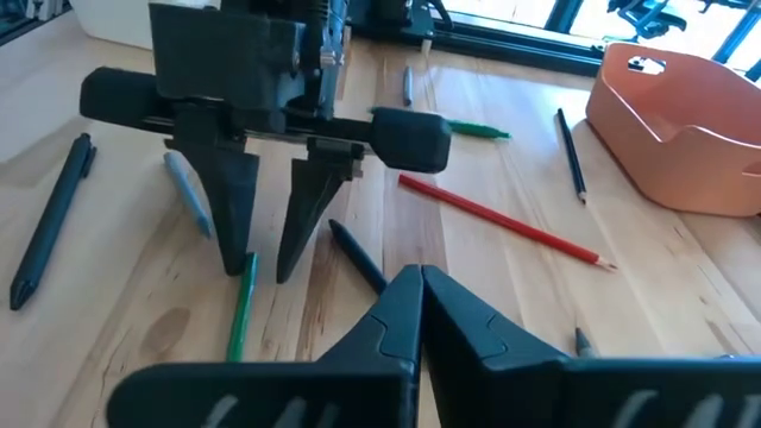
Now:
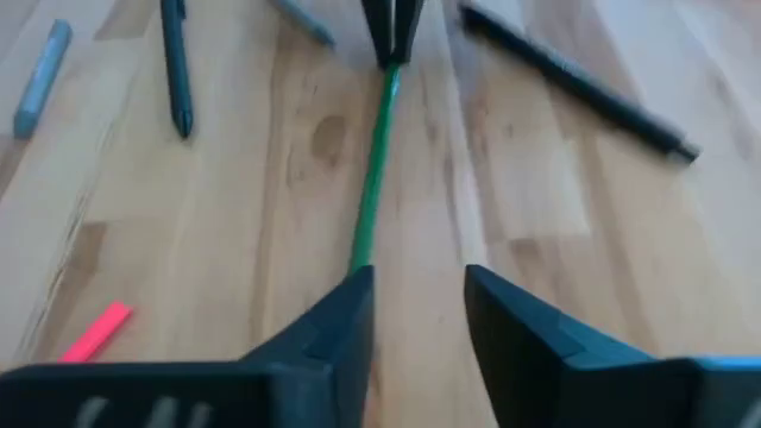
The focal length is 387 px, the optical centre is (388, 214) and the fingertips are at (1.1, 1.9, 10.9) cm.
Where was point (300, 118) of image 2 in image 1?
[148, 304]
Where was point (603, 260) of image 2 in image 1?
out of view
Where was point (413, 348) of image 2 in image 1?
out of view
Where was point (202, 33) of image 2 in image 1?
[94, 198]
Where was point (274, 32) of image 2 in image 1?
[163, 210]
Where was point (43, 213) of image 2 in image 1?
out of view
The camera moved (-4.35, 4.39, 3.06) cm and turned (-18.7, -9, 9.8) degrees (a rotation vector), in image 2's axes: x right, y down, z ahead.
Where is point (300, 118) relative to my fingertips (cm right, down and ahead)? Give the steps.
Match in image 1: (148, 304)
Lens distortion: small
With the camera's turn undone = (148, 304) rotated by (18.7, 9, -9.8) degrees = (238, 205)
Parallax in y = 205 - 118 = 87 px
Pixels from centre = 205 - 214 = -9 px
Depth = (focal length × move down - pixels from centre × move ahead) / parallax = (387 × 4.39 - (-9) × 3.06) / 87 = (1698.93 - (-27.54)) / 87 = 1726.47 / 87 = 19.8 cm
Right of the camera = (x - centre x) × depth / focal length = (300 - 388) × 19.8 / 387 = -4.5 cm
Down from the camera = (y - centre y) × depth / focal length = (118 - 214) × 19.8 / 387 = -4.9 cm
From the fingertips = (right, down, depth) - fingertips = (-4.5, -4.9, 19.8) - (1.1, 1.9, 10.9) = (-5.6, -6.8, 8.9) cm
If I closed now, would that point be between the fingertips? no
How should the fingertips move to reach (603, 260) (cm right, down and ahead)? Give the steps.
Match in image 1: out of view, so can't triangulate
Estimated depth ≈ 14.8 cm
Right of the camera = (x - centre x) × depth / focal length = (603 - 388) × 14.8 / 387 = 8.2 cm
Down from the camera = (y - centre y) × depth / focal length = (260 - 214) × 14.8 / 387 = 1.8 cm
From the fingertips = (right, down, depth) - fingertips = (8.2, 1.8, 14.8) - (1.1, 1.9, 10.9) = (7.1, -0.1, 3.9) cm
If I closed now, would that point be between the fingertips? no
